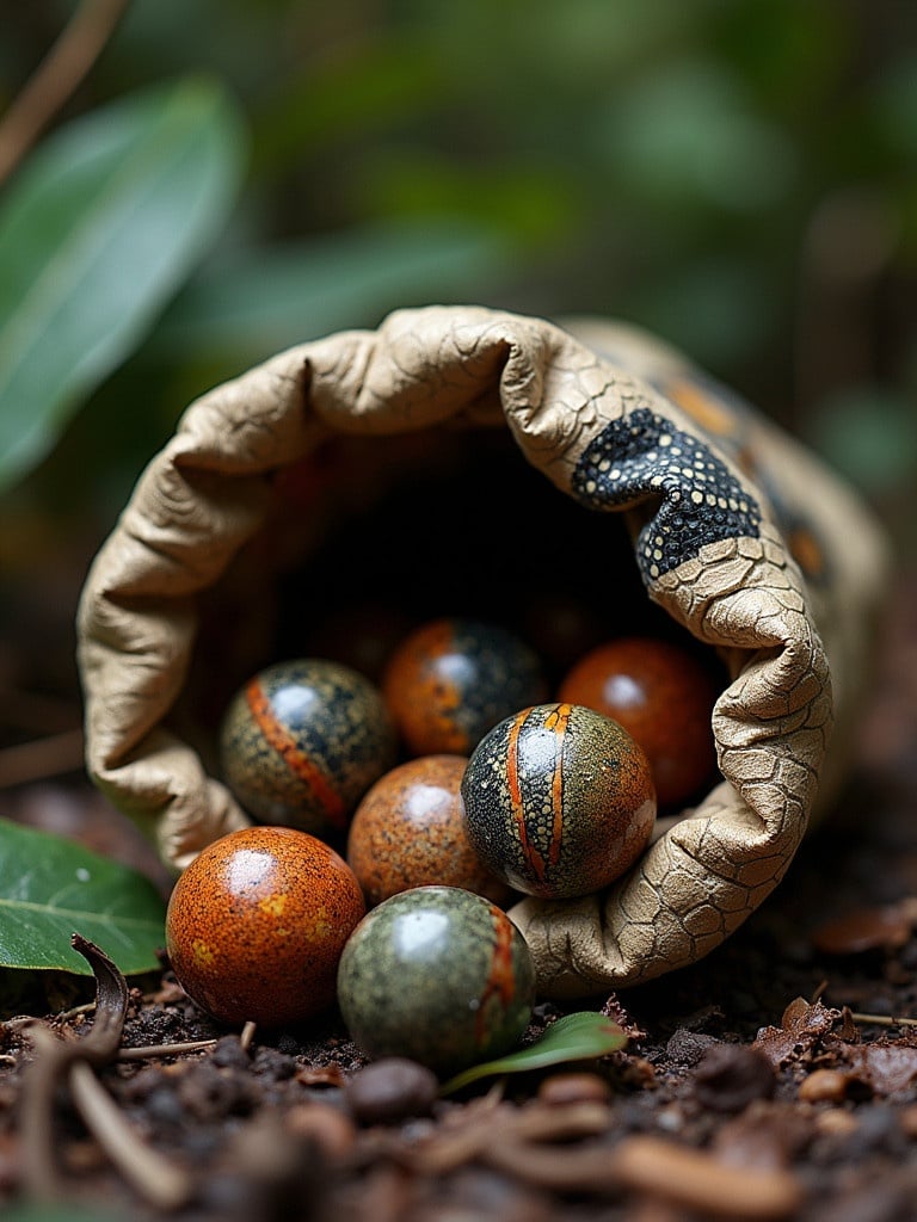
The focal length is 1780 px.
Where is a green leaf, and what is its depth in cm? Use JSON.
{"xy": [330, 287], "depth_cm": 26.1}
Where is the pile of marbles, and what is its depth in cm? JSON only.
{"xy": [430, 827], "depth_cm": 16.7}
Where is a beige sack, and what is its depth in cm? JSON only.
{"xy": [604, 454], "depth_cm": 16.9}
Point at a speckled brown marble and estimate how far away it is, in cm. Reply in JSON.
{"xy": [262, 925], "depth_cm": 15.7}
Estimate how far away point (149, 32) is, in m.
0.312
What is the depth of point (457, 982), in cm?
14.7
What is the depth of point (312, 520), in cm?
20.1
